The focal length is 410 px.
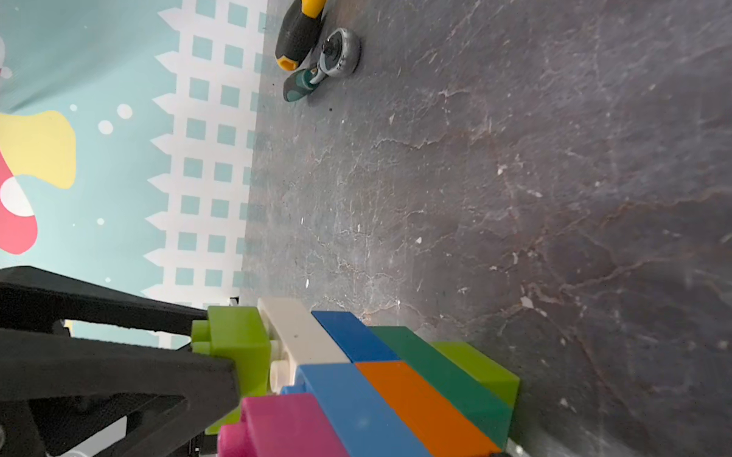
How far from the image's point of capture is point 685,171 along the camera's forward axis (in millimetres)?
106

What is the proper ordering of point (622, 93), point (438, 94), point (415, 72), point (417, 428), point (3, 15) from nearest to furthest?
point (417, 428)
point (622, 93)
point (438, 94)
point (415, 72)
point (3, 15)

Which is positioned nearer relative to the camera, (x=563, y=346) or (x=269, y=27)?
(x=563, y=346)

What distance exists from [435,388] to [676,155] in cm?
8.8

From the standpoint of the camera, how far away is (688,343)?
0.100 meters

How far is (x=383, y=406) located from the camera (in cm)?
10.6

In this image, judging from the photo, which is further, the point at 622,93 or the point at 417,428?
the point at 622,93

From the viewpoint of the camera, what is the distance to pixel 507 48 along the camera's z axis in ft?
0.547

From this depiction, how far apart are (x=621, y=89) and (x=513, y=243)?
0.054 meters

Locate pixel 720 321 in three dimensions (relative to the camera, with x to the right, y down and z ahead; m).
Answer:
(0.079, 0.020, 0.095)

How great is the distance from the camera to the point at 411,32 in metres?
0.236

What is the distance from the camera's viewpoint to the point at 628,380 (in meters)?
0.110

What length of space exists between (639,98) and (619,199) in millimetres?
26

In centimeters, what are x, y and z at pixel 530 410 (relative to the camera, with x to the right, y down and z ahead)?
(5.5, 5.8, 13.7)

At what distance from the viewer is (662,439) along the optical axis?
102mm

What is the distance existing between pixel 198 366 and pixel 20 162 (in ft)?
2.219

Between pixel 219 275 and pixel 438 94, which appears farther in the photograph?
pixel 219 275

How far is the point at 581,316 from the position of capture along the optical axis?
0.125 metres

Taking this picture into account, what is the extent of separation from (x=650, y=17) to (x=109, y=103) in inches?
27.99

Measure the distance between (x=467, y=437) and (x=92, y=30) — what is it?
2.437 feet

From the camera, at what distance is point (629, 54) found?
0.123 metres

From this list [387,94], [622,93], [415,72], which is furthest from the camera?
[387,94]

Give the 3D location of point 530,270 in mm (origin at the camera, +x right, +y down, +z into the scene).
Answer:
(56, 14, 143)
